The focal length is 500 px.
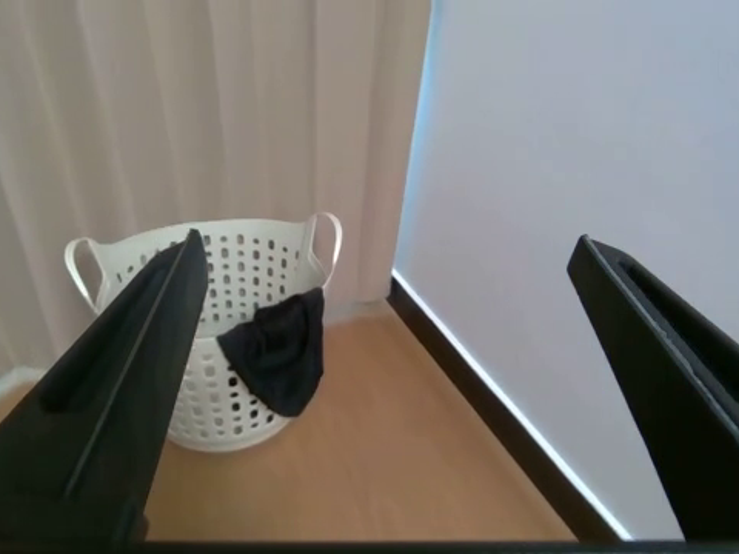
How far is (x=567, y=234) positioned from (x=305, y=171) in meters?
0.534

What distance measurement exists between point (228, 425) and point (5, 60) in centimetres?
68.0

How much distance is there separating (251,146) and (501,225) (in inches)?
19.75

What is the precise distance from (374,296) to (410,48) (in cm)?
62.7

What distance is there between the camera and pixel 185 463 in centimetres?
93.9

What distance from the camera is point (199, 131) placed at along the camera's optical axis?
2.990 feet

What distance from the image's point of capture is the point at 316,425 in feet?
3.416

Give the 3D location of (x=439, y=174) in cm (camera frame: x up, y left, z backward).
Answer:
(22.1, -14.7, -107.5)

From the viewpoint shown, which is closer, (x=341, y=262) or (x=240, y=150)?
(x=240, y=150)

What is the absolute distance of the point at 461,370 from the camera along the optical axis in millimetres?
1132

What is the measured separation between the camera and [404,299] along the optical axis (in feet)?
4.314

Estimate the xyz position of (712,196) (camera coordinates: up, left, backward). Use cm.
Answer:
(9.5, -40.0, -59.3)

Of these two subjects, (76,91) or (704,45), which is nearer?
(704,45)

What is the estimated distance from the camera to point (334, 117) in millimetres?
1001

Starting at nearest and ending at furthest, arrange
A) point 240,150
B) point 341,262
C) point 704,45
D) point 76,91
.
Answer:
point 704,45, point 76,91, point 240,150, point 341,262

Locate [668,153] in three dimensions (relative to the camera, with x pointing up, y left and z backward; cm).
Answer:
(15.4, -37.0, -62.7)

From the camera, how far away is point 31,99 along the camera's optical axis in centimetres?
76.7

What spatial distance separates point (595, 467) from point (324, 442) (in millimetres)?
497

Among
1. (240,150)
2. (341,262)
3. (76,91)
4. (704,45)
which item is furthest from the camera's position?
(341,262)

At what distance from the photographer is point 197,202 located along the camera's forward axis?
100.6 centimetres

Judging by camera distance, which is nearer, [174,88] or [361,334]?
[174,88]

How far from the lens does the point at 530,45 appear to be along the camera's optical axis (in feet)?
2.599

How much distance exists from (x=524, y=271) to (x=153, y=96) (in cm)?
71.6
